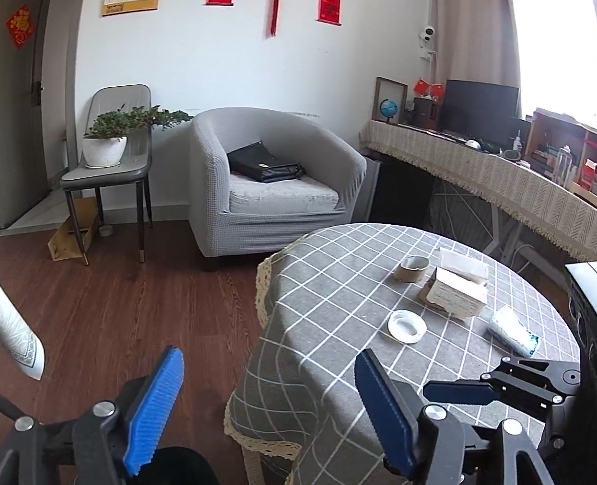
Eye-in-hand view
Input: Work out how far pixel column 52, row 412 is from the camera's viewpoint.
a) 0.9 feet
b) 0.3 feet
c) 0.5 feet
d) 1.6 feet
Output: d)
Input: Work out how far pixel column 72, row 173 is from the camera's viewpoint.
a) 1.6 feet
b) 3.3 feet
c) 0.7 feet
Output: b)
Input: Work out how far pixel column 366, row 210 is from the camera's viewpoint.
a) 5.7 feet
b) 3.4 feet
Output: a)
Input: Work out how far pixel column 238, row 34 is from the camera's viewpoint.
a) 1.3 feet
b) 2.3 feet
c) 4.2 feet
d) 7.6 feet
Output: c)
